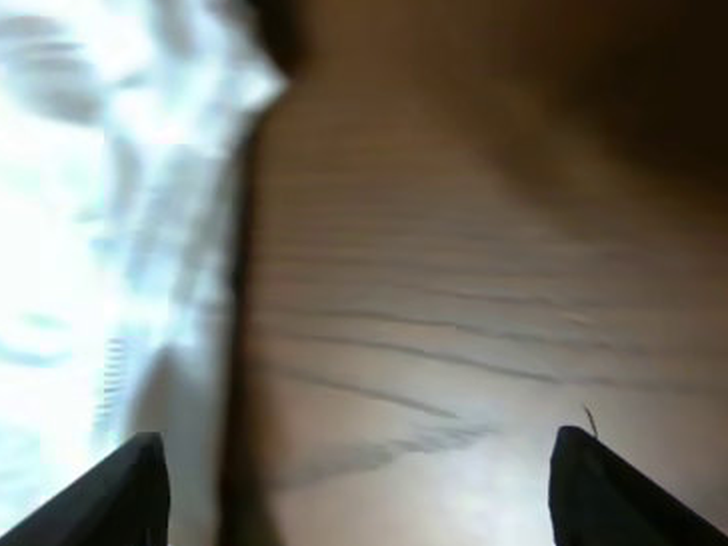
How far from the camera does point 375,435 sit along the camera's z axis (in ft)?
0.630

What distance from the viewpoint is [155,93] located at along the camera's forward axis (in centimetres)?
17.6

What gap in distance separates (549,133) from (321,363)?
0.302 ft

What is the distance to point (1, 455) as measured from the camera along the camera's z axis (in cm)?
22.2

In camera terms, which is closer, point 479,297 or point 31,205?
point 479,297

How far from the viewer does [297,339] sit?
0.197 m

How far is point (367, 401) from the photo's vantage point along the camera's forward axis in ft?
0.627

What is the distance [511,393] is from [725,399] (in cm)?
5.0

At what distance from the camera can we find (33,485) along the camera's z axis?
0.217 metres

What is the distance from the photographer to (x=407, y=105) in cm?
17.3

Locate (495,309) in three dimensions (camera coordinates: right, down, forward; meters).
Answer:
(0.035, 0.009, 0.173)

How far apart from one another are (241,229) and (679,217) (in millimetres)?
121

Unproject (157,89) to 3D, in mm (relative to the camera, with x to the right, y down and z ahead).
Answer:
(-57, -51, 176)

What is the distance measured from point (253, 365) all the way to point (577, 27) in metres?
0.133

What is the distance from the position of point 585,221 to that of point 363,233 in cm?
6.0

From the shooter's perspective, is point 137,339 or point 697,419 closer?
point 697,419

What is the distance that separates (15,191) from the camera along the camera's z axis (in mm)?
199

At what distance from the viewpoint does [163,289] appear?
0.188 meters

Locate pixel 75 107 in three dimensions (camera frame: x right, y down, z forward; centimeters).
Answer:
(-8.4, -4.8, 18.5)

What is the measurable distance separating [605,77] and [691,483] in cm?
10.1
